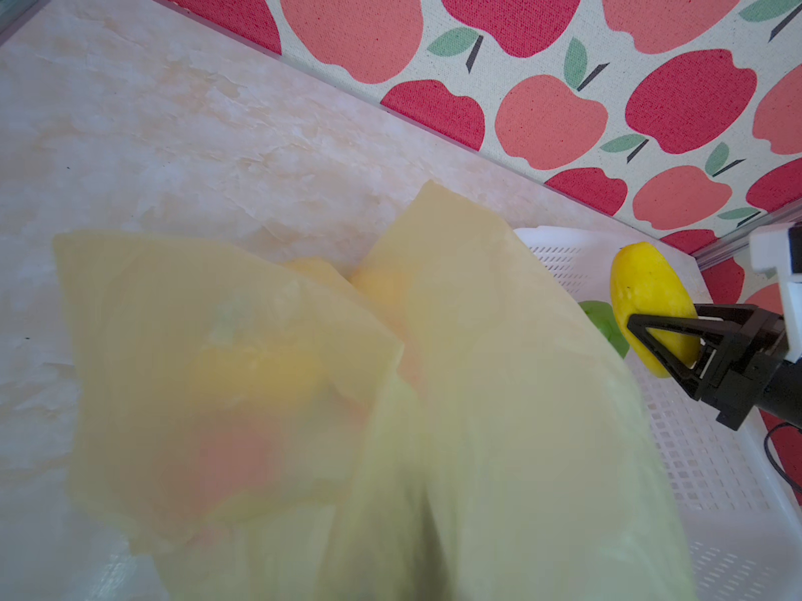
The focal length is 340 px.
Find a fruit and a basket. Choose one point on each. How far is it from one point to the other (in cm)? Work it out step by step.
Fruit: at (363, 36), depth ~ 46.0 cm
Basket: at (751, 554), depth ~ 33.5 cm
Gap in the image plane ~ 69.8 cm
Depth gap = 46.0 - 33.5 = 12.5 cm
Total distance = sqrt(gap in the image plane**2 + depth gap**2) = sqrt(69.8**2 + 12.5**2) = 70.9 cm
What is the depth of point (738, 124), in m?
0.539
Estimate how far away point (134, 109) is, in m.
0.334
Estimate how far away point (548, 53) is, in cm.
47.0
